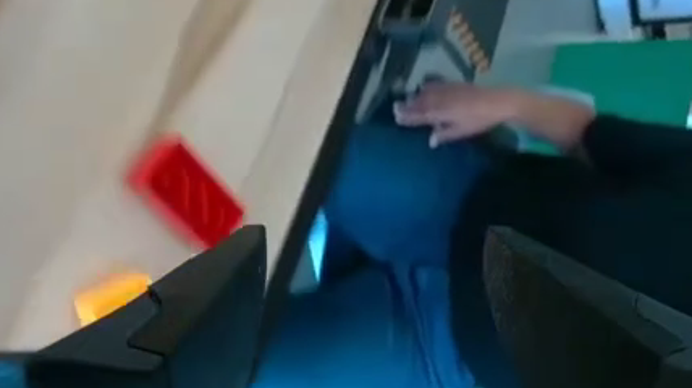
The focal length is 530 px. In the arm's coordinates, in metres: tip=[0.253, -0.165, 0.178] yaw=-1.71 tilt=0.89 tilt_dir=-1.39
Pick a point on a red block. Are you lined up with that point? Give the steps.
Red block: pixel (186, 189)
Spot straight below the gripper: (30, 176)
Gap right in the image ≈ 0.066 m
Gap up in the image ≈ -0.012 m
Image right, in the arm's axes = (cos(yaw), sin(yaw)) = (cos(-1.71), sin(-1.71)) = (-0.139, -0.990)
Image up, in the arm's axes = (-sin(yaw), cos(yaw)) = (0.990, -0.139)
Move = gap right × image right + gap up × image up = 0.066 × (-0.139, -0.990) + (-0.012) × (0.990, -0.139) = (-0.021, -0.064) m
Goal = tip + move = (0.253, -0.165) + (-0.021, -0.064) = (0.232, -0.229) m
Distance to move = √((-0.021)² + (-0.064)²) = 0.067 m
Lined up (within 0.02 m)? 0.067 ≥ 0.02, so no
